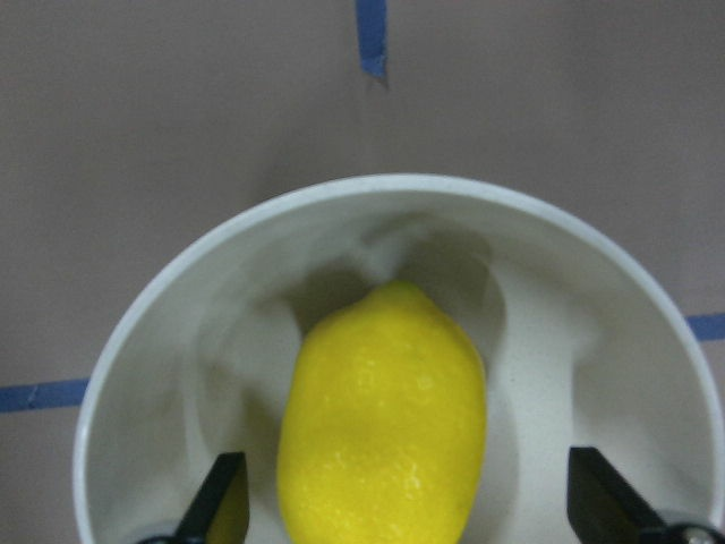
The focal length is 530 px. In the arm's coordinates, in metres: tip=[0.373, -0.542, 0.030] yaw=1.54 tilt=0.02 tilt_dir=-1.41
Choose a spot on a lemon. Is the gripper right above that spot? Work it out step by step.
Lemon: pixel (385, 425)
Where the gripper would land: (403, 461)
Offset right in the picture ≈ -0.006 m
Offset up in the picture ≈ 0.023 m
Picture right, in the arm's axes = (cos(yaw), sin(yaw)) = (cos(1.54), sin(1.54)) = (0.031, 1.000)
Picture up, in the arm's axes = (-sin(yaw), cos(yaw)) = (-1.000, 0.031)
Move = offset right * picture right + offset up * picture up = -0.006 * (0.031, 1.000) + 0.023 * (-1.000, 0.031) = (-0.023, -0.005) m
New position = tip + move = (0.373, -0.542) + (-0.023, -0.005) = (0.350, -0.547) m
Distance to move = sqrt((-0.023)^2 + (-0.005)^2) = 0.024 m
Lined up (within 0.02 m)? 0.024 >= 0.02, so no
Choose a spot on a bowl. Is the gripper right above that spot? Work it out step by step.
Bowl: pixel (148, 340)
Where the gripper would land: (403, 461)
Offset right in the picture ≈ -0.062 m
Offset up in the picture ≈ 0.046 m
Picture right, in the arm's axes = (cos(yaw), sin(yaw)) = (cos(1.54), sin(1.54)) = (0.031, 1.000)
Picture up, in the arm's axes = (-sin(yaw), cos(yaw)) = (-1.000, 0.031)
Move = offset right * picture right + offset up * picture up = -0.062 * (0.031, 1.000) + 0.046 * (-1.000, 0.031) = (-0.048, -0.061) m
New position = tip + move = (0.373, -0.542) + (-0.048, -0.061) = (0.325, -0.603) m
Distance to move = sqrt((-0.048)^2 + (-0.061)^2) = 0.078 m
Lined up (within 0.02 m)? 0.078 >= 0.02, so no
